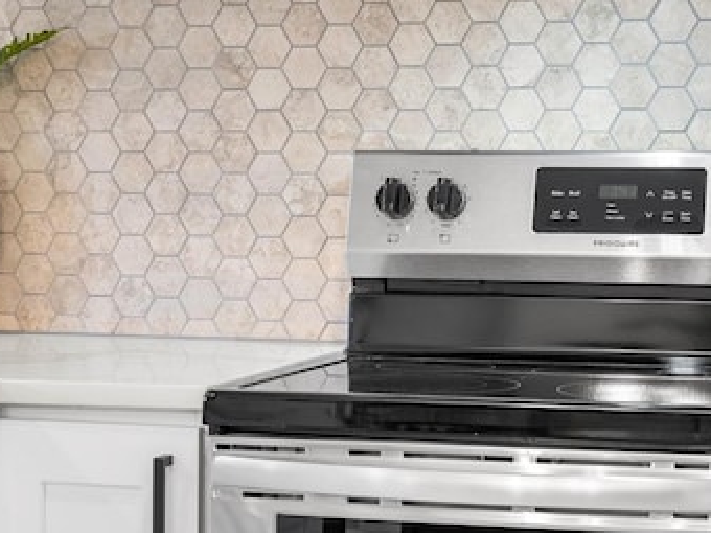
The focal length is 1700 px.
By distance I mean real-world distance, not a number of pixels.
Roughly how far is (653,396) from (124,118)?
1.02 meters

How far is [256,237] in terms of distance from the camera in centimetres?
247

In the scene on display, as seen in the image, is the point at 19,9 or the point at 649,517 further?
the point at 19,9

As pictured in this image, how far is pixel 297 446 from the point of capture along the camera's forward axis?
5.97 ft

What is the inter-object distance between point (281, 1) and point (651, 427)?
0.99 metres

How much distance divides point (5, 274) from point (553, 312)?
859 mm

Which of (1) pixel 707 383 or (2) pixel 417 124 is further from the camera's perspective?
(2) pixel 417 124

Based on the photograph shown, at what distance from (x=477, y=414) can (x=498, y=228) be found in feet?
1.75

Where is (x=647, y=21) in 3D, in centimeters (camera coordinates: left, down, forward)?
(-40, -33, 232)

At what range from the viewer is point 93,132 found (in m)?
2.53

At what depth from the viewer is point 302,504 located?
1.82 meters

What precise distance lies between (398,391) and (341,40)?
74 cm

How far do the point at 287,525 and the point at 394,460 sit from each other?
0.14 m

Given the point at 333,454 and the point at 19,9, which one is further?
the point at 19,9

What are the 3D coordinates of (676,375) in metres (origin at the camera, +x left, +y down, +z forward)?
(-0.40, 0.13, 2.11)

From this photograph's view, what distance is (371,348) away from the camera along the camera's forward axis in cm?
233

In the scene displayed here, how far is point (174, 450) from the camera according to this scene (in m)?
1.90

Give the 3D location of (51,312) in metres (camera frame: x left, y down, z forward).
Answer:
(0.46, 0.07, 2.57)

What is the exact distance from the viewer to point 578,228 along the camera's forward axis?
224cm

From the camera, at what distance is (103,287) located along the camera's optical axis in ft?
8.35

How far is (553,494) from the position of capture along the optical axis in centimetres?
174
